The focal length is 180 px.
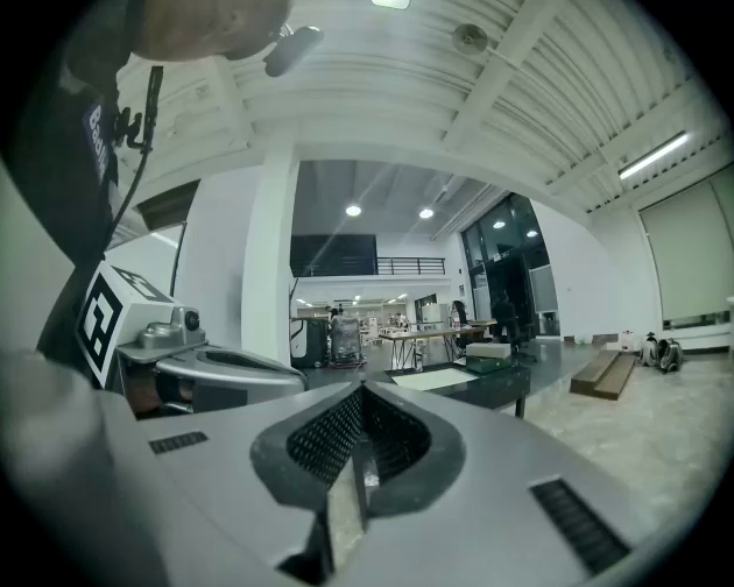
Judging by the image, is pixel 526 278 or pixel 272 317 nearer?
pixel 272 317

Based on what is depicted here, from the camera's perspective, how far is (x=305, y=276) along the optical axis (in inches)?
246.08

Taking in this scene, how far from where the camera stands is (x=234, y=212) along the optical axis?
5.799 feet

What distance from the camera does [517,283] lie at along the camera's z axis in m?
4.33

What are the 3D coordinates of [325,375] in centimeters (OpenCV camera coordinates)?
(-67.5, 134.3, 268.2)

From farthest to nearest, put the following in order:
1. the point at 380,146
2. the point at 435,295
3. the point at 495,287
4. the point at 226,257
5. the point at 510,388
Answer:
the point at 435,295, the point at 495,287, the point at 226,257, the point at 380,146, the point at 510,388

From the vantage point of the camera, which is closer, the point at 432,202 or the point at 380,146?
the point at 380,146

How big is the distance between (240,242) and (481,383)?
2690mm

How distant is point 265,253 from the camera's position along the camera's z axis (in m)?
0.93

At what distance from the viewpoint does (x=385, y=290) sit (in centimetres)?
657.1

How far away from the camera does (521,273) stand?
4.19 meters

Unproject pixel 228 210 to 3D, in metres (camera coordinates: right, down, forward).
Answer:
(-1.661, -1.001, 1.677)

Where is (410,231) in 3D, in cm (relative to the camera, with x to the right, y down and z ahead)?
(181.8, -259.7, 696.0)

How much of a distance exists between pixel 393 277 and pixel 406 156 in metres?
5.16

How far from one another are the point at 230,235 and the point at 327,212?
4.93 m

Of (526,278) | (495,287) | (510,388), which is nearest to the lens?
(510,388)

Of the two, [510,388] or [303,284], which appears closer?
[510,388]

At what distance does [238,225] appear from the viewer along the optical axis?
72.61 inches

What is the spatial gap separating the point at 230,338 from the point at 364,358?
2.62m

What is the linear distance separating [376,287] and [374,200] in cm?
311.5

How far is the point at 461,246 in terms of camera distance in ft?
21.68

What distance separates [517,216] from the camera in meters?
4.09

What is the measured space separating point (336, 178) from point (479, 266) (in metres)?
5.83
